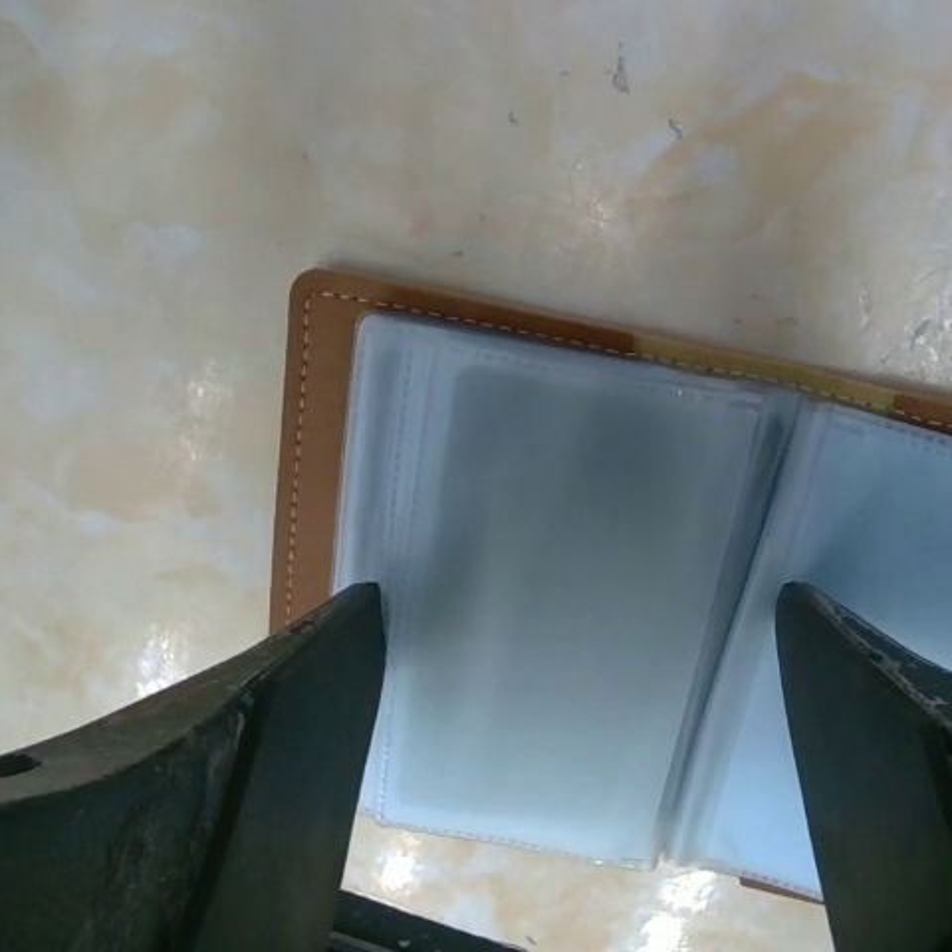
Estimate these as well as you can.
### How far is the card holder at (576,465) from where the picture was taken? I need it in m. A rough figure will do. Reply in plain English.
Estimated at 0.14 metres.

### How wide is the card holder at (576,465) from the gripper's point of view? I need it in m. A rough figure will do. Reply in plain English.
0.07 metres, roughly.

